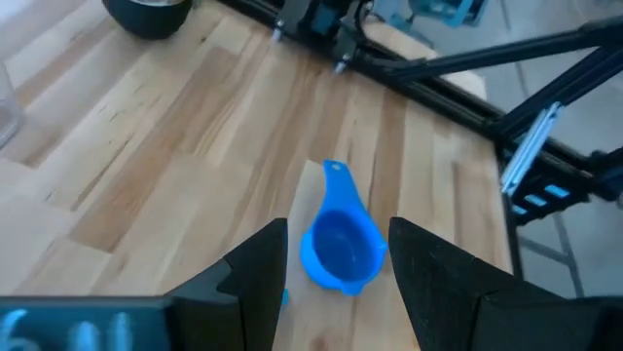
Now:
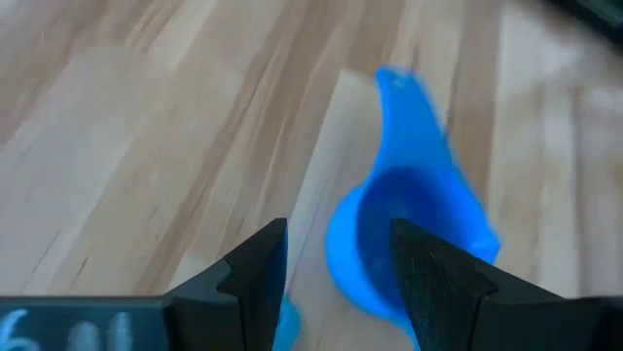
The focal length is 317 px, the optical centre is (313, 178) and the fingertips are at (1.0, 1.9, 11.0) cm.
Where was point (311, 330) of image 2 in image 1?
[293, 301]
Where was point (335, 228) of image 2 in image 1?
[304, 244]
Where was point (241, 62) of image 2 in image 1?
[251, 160]
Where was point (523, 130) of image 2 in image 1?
[419, 192]
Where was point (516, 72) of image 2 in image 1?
[415, 157]
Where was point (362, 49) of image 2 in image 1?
[317, 148]
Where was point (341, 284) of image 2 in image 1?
[309, 273]
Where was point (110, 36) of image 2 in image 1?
[187, 150]
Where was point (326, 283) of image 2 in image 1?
[300, 274]
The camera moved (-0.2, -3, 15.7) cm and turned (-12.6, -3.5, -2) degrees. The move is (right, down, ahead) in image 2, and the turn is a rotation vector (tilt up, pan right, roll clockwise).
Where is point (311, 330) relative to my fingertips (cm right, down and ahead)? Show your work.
In image 1: (293, 301)
Lens distortion: small
Without the rotation = (293, 301) rotated by (12.6, 3.5, 2) degrees = (310, 225)
Disparity in y = 225 - 330 = -105 px
Pixels from centre = 225 - 178 = 47 px
Depth = (focal length × move down - pixels from centre × move ahead) / disparity = (317 × (-3) - 47 × 15.7) / (-105) = (-951 - 737.9) / (-105) = -1688.9 / (-105) = 16.1 cm
Right of the camera = (x - centre x) × depth / focal length = (311 - 313) × 16.1 / 317 = -0.1 cm
Down from the camera = (y - centre y) × depth / focal length = (330 - 178) × 16.1 / 317 = 7.7 cm
From the fingertips = (right, down, depth) - fingertips = (-0.1, 7.7, 16.1) - (1.0, 1.9, 11.0) = (-1.1, 5.8, 5.1) cm
Is that point where the fingertips would close? no
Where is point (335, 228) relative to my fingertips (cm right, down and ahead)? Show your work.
In image 1: (304, 244)
Lens distortion: small
Without the rotation = (304, 244) rotated by (12.6, 3.5, 2) degrees = (322, 173)
Disparity in y = 173 - 228 = -55 px
Pixels from centre = 173 - 178 = -5 px
Depth = (focal length × move down - pixels from centre × move ahead) / disparity = (317 × (-3) - (-5) × 15.7) / (-55) = (-951 - (-78.5)) / (-55) = -872.5 / (-55) = 15.9 cm
Right of the camera = (x - centre x) × depth / focal length = (335 - 313) × 15.9 / 317 = 1.1 cm
Down from the camera = (y - centre y) × depth / focal length = (228 - 178) × 15.9 / 317 = 2.5 cm
From the fingertips = (right, down, depth) - fingertips = (1.1, 2.5, 15.9) - (1.0, 1.9, 11.0) = (0.1, 0.6, 4.9) cm
Is that point where the fingertips would close? no
